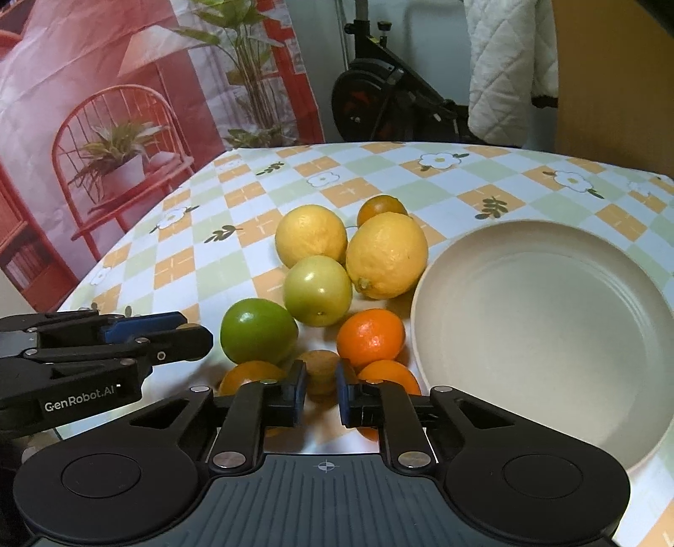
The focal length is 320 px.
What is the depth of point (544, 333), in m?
0.169
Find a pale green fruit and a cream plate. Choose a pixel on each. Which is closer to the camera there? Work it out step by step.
Pale green fruit: pixel (317, 290), depth: about 20.0 cm
Cream plate: pixel (546, 336), depth: about 16.7 cm
Depths: 16.7 < 20.0
Answer: cream plate
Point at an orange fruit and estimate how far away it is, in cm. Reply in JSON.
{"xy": [248, 373], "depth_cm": 14.6}
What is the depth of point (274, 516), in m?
0.043
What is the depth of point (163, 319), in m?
0.191
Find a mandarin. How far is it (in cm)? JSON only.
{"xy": [371, 336], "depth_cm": 17.5}
